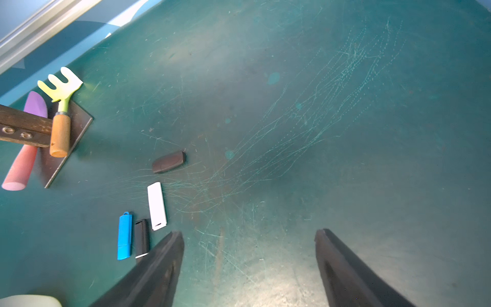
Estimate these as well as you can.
Distance from the end of the fingers to the white flash drive, please.
Around 199 mm, I'd say.
